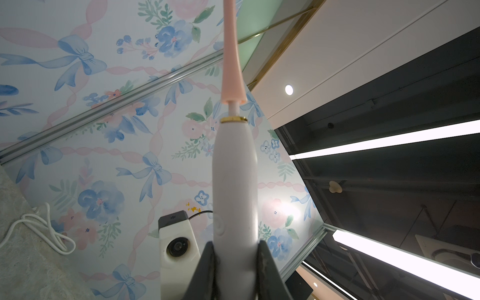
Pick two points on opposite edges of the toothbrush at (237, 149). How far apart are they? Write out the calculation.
Physical span ~ 1.9 cm
Edges: (214, 150), (254, 149)
Span in pixels = sqrt((254 - 214)**2 + (150 - 149)**2) = 40 px
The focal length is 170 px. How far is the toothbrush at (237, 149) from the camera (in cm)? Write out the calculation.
Distance = focal length * physical span / span in pixels = 170 * 1.9 / 40 = 8.1 cm
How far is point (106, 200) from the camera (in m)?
0.633
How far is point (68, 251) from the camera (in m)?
0.548
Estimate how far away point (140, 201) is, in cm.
66.5
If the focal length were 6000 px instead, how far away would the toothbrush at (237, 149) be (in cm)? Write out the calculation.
Distance = focal length * physical span / span in pixels = 6000 * 1.9 / 40 = 285.0 cm
